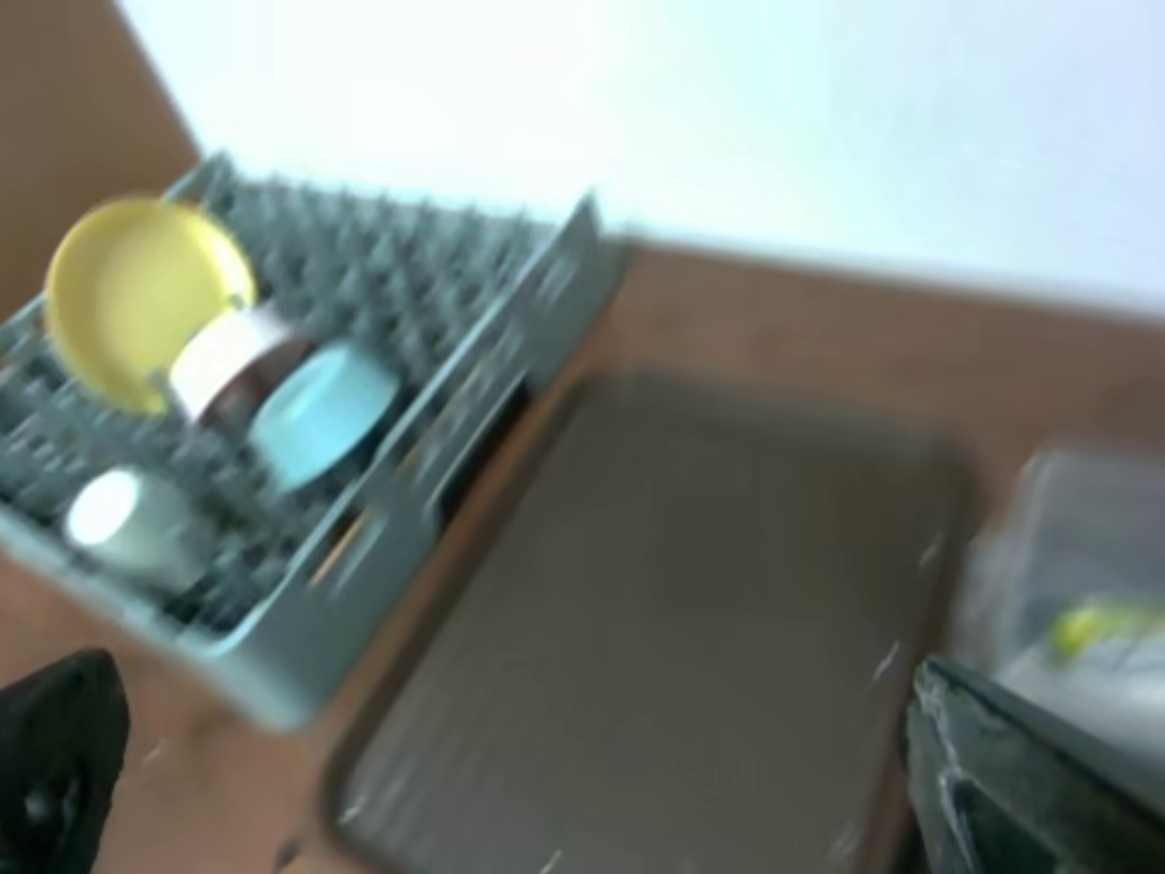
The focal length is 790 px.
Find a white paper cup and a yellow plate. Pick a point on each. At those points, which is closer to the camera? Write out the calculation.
White paper cup: at (134, 523), depth: about 53.6 cm
Yellow plate: at (151, 270), depth: about 70.2 cm
Depths: 53.6 < 70.2
Closer to the camera: white paper cup
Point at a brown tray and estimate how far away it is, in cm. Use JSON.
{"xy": [632, 724], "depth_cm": 45.7}
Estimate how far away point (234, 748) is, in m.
0.516
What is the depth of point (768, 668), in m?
0.457
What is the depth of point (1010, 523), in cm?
47.1
